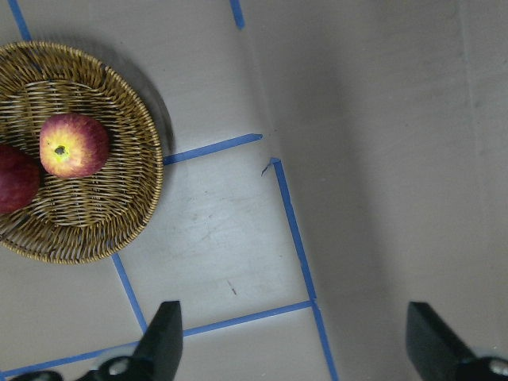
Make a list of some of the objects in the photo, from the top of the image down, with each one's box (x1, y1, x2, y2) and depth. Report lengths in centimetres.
brown wicker basket: [0, 41, 163, 264]; 46.6 cm
red apple: [40, 114, 109, 179]; 37.9 cm
red apple: [0, 144, 40, 214]; 40.7 cm

